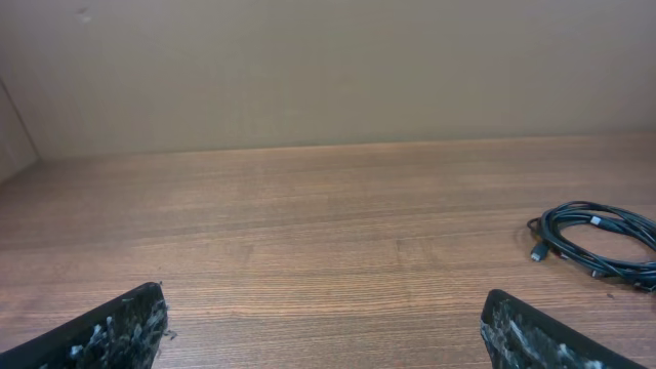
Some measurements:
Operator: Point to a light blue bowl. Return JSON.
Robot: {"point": null}
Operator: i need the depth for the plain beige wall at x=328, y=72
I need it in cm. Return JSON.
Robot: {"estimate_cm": 57.5}
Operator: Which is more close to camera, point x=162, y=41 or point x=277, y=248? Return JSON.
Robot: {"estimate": "point x=277, y=248"}
